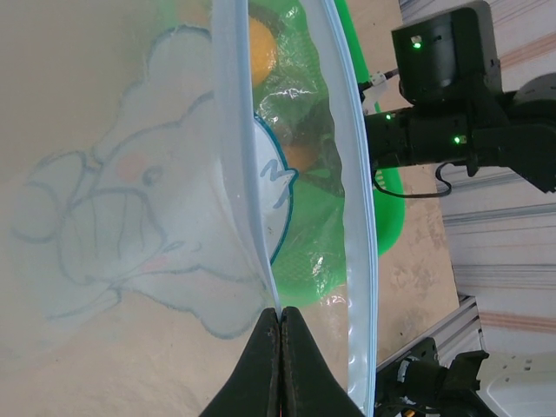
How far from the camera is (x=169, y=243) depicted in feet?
1.073

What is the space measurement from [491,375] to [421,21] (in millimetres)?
433

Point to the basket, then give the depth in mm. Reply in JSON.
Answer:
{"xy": [391, 217], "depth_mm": 442}

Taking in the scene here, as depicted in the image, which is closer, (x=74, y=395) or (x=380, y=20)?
(x=74, y=395)

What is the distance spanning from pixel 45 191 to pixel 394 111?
1.031 ft

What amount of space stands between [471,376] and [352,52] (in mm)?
457

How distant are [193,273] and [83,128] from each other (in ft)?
0.557

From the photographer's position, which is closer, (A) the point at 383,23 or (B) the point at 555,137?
(B) the point at 555,137

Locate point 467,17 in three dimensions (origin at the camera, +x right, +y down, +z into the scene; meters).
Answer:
(0.141, -0.137, 0.244)

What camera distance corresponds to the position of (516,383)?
400 mm

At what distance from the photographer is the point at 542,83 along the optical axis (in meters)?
0.265

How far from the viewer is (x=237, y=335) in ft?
1.217

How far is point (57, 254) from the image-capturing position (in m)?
0.277

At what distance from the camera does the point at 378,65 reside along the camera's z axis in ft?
2.111

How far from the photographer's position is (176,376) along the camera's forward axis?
1.083 feet

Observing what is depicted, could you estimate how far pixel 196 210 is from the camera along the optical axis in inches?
13.24

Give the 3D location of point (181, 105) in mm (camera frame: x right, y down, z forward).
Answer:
(-96, -104, 347)

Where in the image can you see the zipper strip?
(360, 217)

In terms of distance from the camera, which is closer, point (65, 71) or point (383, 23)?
point (65, 71)
